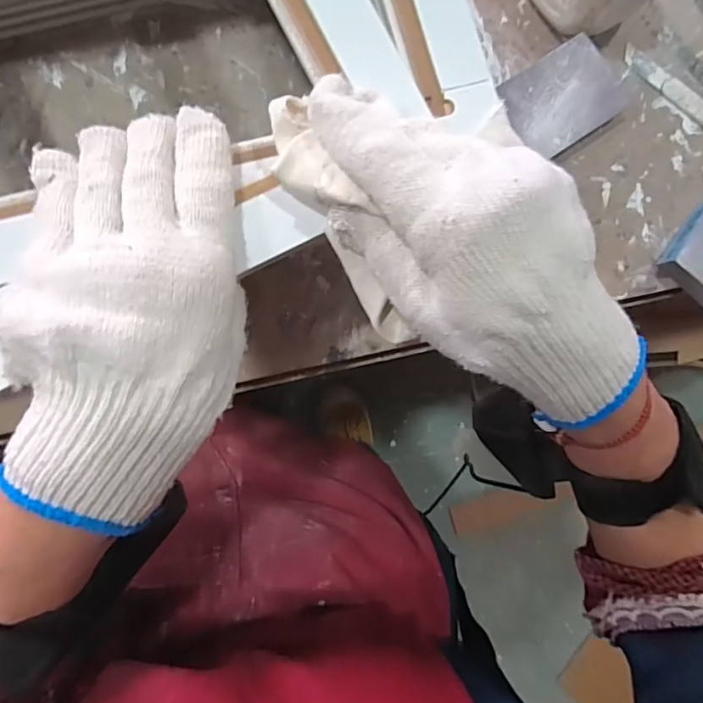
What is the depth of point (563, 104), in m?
0.41
